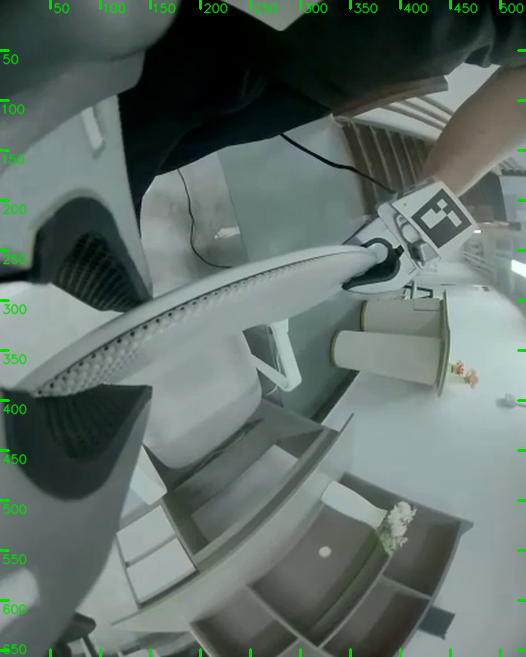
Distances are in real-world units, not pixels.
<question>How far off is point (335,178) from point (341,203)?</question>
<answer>Approx. 0.25 meters</answer>
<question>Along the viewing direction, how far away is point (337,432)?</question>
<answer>Approx. 0.63 meters</answer>
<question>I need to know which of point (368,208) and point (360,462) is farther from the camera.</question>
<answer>Point (368,208)</answer>
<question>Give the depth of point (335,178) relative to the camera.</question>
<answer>Approx. 1.48 meters</answer>
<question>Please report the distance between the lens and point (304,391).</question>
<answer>Approx. 1.21 meters</answer>
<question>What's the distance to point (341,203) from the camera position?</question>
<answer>Approx. 1.54 meters</answer>
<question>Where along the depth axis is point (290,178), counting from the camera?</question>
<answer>Approx. 1.06 meters</answer>
